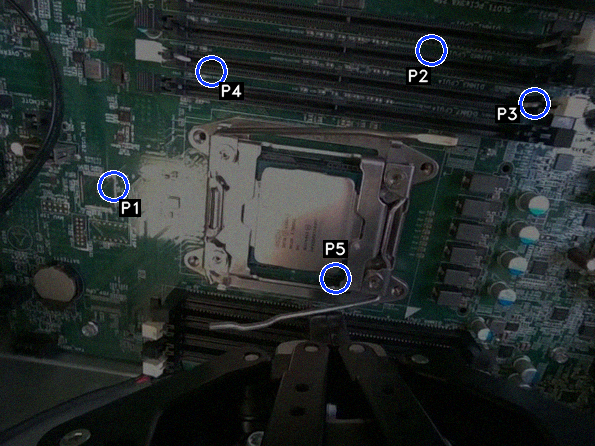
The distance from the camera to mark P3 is 129 millimetres.
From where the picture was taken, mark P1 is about 160 millimetres away.
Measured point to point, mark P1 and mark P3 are 171 millimetres apart.
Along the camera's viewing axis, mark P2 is 133 millimetres out.
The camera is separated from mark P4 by 140 millimetres.
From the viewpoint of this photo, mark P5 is 161 millimetres away.
